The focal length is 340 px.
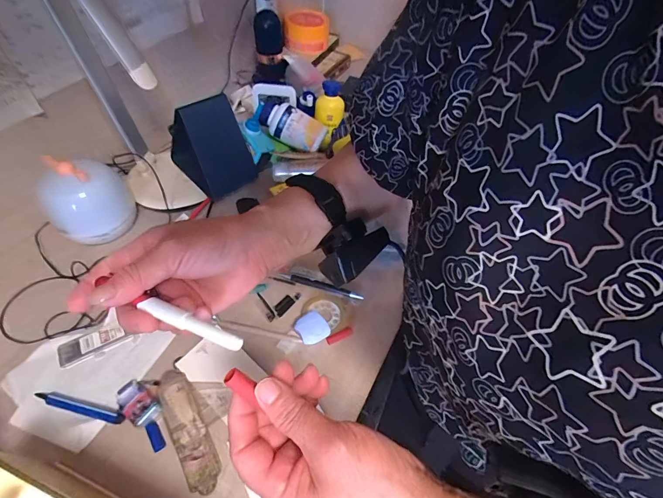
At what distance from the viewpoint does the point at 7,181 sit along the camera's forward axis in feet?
1.638

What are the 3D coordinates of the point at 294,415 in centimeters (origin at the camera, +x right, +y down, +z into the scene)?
(-2.1, 9.6, 19.9)

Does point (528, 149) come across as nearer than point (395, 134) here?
Yes

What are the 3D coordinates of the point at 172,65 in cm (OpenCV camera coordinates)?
(-30.3, -34.9, 65.4)

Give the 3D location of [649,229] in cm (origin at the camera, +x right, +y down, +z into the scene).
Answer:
(13.6, -0.8, 14.7)

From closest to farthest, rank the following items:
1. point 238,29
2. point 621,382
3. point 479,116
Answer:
point 621,382 < point 479,116 < point 238,29

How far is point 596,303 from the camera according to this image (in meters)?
0.159

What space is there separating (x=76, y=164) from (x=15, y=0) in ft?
0.645

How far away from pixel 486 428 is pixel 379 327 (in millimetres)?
253

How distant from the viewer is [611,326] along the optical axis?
0.498ft

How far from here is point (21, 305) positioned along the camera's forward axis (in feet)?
1.565

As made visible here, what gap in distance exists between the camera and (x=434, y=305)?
23.0 cm

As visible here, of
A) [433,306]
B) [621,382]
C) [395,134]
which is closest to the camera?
[621,382]

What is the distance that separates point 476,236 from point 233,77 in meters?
0.768

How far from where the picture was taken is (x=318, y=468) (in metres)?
0.184

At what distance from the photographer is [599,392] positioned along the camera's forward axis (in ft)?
0.496

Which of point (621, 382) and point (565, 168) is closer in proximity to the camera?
point (621, 382)

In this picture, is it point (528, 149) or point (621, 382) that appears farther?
point (528, 149)

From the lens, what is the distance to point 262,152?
2.090ft

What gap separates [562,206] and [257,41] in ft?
2.637

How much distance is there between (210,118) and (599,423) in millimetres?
610

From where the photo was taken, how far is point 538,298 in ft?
0.590

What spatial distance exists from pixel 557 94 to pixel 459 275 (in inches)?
3.98
